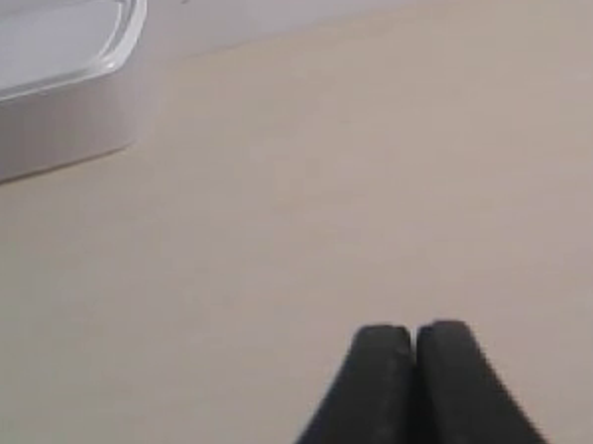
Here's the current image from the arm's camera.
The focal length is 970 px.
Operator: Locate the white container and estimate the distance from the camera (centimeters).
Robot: x=0, y=94, 59.9 centimeters
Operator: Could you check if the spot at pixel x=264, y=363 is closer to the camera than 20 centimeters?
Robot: no
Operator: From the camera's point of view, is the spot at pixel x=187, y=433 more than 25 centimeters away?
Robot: yes
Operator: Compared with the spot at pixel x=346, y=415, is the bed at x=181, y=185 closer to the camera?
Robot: no bed in this image
